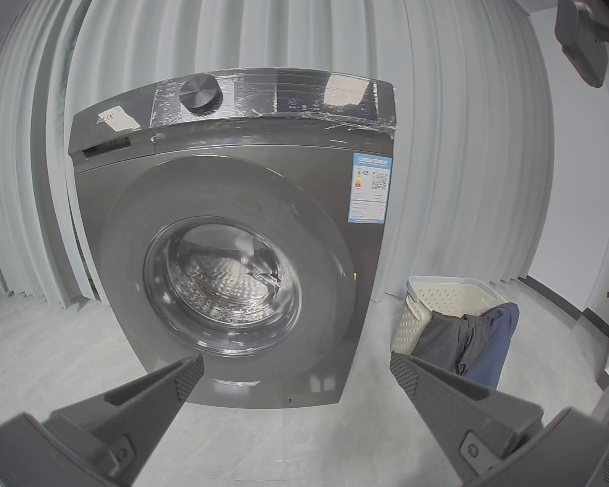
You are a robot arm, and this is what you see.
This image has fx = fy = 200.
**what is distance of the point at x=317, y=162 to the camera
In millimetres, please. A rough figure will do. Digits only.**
282

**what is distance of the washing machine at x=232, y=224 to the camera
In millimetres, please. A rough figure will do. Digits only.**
298

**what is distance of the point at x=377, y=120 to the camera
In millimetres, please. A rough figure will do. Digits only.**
263

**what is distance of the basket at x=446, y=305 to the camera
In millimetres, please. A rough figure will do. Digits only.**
711

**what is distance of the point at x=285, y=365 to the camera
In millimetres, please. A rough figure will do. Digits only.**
368

